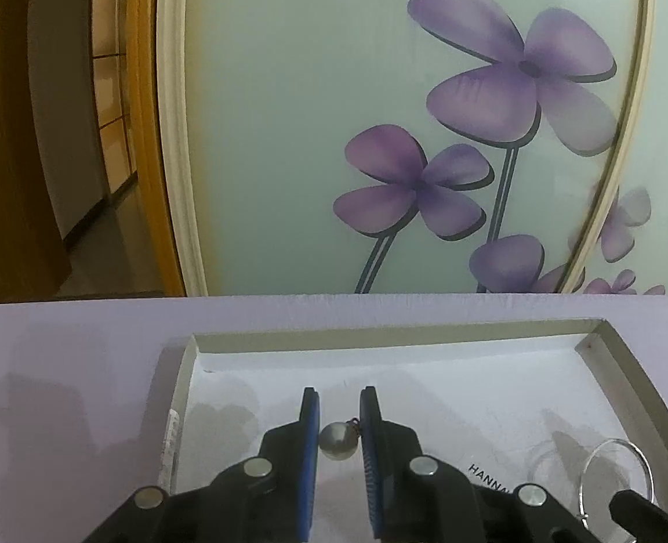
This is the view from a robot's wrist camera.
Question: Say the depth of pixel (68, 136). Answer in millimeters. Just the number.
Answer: 1470

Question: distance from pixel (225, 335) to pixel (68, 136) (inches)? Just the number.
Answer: 81.9

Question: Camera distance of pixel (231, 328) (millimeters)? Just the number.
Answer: 225

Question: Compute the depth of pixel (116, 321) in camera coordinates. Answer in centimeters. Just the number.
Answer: 22.0

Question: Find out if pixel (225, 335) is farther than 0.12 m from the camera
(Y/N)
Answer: Y

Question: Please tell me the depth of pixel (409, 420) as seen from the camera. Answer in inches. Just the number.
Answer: 6.8

